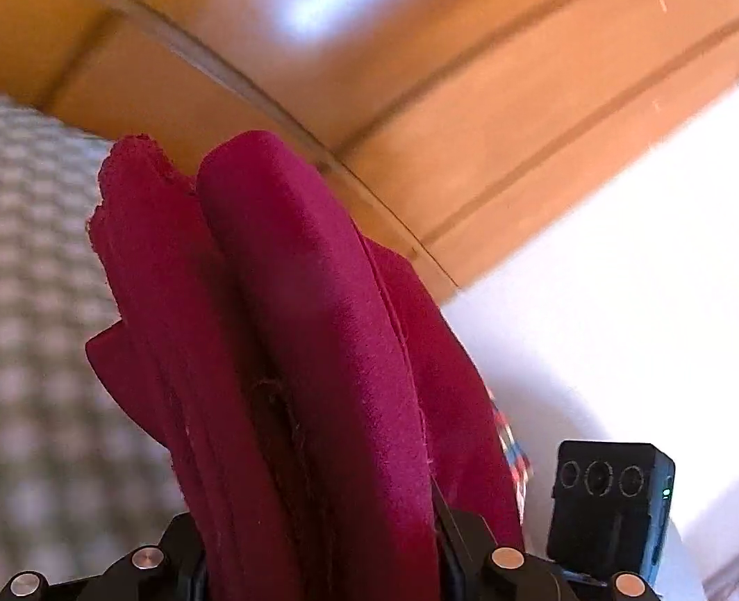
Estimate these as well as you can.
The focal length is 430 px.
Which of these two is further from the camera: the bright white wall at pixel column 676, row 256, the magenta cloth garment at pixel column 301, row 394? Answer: The bright white wall.
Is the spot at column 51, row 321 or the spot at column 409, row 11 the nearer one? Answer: The spot at column 51, row 321.
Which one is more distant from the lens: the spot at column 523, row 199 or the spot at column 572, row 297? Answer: The spot at column 572, row 297.
